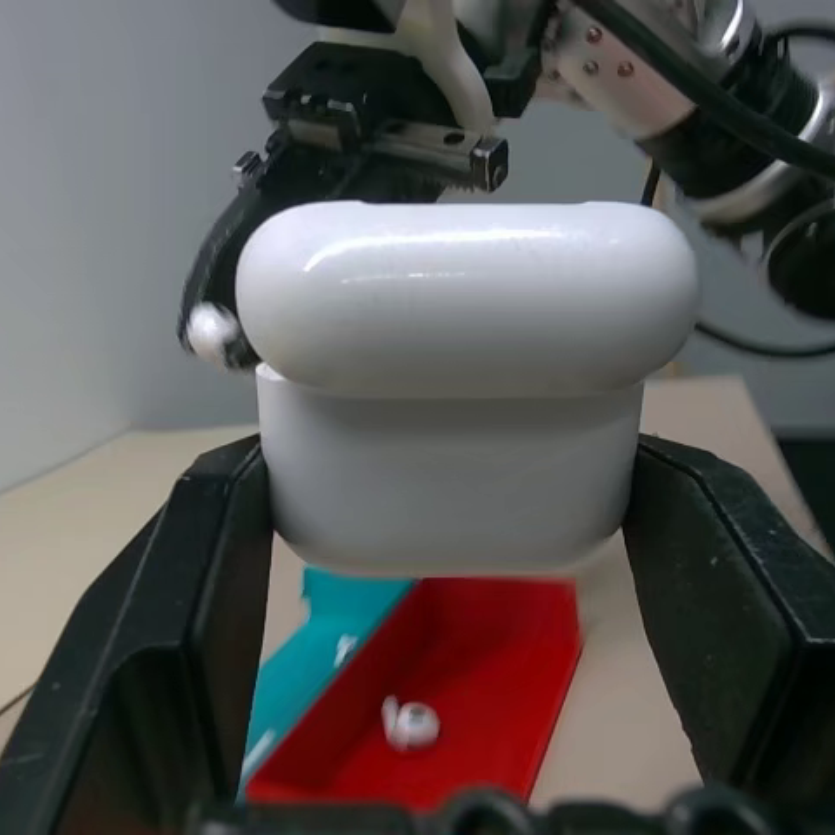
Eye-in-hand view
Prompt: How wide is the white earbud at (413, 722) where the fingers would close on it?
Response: About 0.021m.

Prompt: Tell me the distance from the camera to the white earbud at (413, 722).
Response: About 0.256m.

